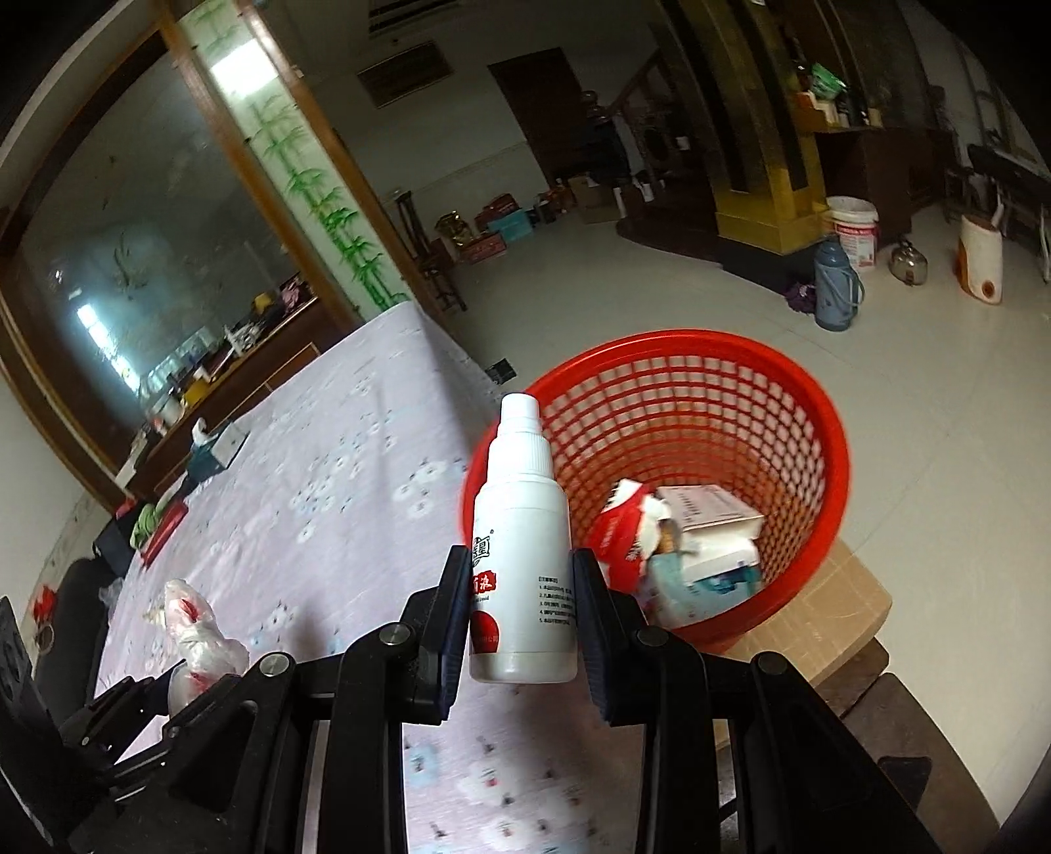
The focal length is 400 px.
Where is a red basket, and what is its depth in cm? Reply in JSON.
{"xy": [657, 421], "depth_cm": 28.2}
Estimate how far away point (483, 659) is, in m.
0.096
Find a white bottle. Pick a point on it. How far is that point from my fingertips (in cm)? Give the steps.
Where the fingertips would meet: at (521, 564), depth ≈ 12.9 cm
White bottle: at (523, 519), depth ≈ 11.1 cm
Forward = object depth − fingertip depth = 11.1 − 12.9 = -1.8 cm
Right of the fingertips ≈ 0.0 cm
Down from the fingertips ≈ -1.8 cm
Distance = √(forward² + right² + down²) = √((-1.8)² + 0.0² + (-1.8)²) = 2.5 cm
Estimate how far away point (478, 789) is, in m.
0.125
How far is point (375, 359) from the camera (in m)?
0.581
